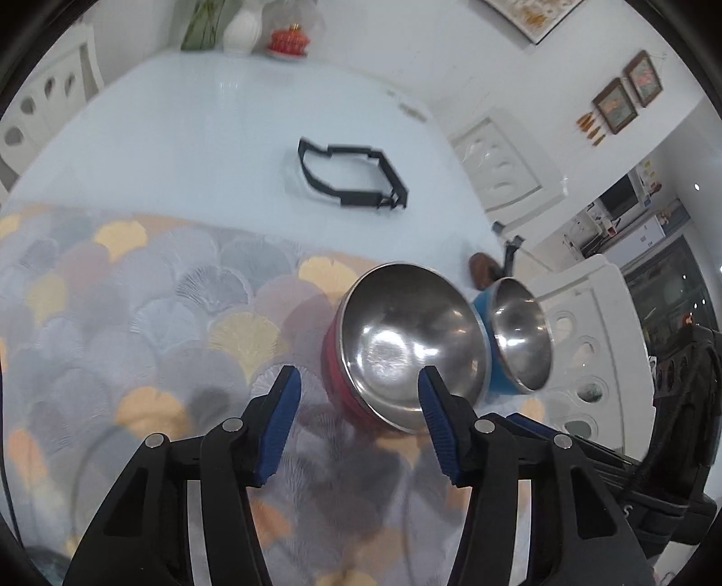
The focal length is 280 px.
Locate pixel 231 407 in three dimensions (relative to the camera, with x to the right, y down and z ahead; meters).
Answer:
(-0.086, 0.073, 0.163)

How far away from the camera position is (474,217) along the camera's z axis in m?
0.449

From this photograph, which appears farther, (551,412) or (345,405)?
(551,412)

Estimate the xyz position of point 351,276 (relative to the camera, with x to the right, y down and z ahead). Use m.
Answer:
(-0.006, -0.022, 0.252)

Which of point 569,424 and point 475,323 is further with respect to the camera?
point 569,424

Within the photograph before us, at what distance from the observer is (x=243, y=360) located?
181 millimetres

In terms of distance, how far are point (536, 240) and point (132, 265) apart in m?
1.748

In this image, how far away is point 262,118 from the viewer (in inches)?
12.84

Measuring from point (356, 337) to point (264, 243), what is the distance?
0.115m

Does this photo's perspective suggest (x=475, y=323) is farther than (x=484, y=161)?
No

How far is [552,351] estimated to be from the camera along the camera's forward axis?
250mm

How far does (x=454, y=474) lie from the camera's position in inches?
2.50

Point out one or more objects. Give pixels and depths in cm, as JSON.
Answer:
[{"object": "red bowl", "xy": [409, 356], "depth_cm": 21.6}]

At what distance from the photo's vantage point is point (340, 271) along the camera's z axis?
0.816 ft

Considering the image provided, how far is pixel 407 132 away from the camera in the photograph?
50.6 centimetres

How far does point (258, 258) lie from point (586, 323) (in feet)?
1.592

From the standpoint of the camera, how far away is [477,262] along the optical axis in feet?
1.207

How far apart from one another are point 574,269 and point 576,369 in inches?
6.81
